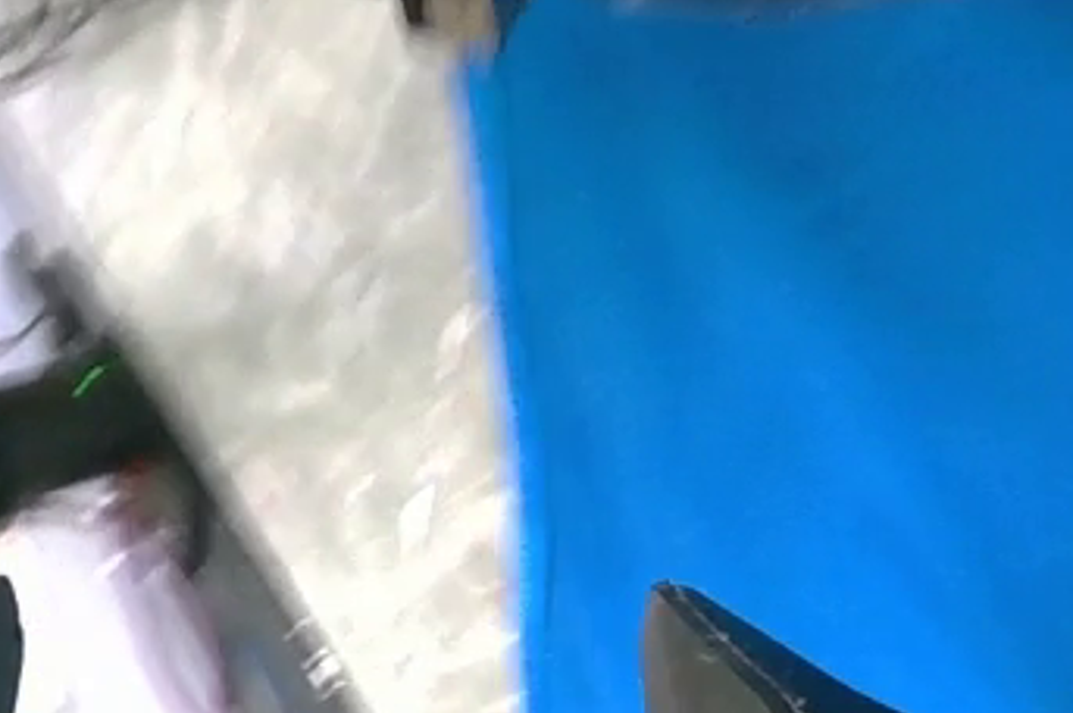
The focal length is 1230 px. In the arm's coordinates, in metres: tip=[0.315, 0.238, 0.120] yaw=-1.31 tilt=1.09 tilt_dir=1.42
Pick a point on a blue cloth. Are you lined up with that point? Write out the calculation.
Blue cloth: pixel (924, 308)
Where the gripper would land if lowered straight down: (908, 419)
Offset right in the image ≈ -0.001 m
Offset up in the image ≈ 0.019 m
Image right, in the arm's axes = (cos(yaw), sin(yaw)) = (cos(-1.31), sin(-1.31)) = (0.258, -0.966)
Image up, in the arm's axes = (-sin(yaw), cos(yaw)) = (0.966, 0.258)
Move = offset right * image right + offset up * image up = -0.001 * (0.258, -0.966) + 0.019 * (0.966, 0.258) = (0.018, 0.006) m
Goal = tip + move = (0.315, 0.238) + (0.018, 0.006) = (0.333, 0.244) m
Length of the move = sqrt(0.018^2 + 0.006^2) = 0.019 m
Lined up (within 0.02 m)? 0.019 < 0.02, so yes
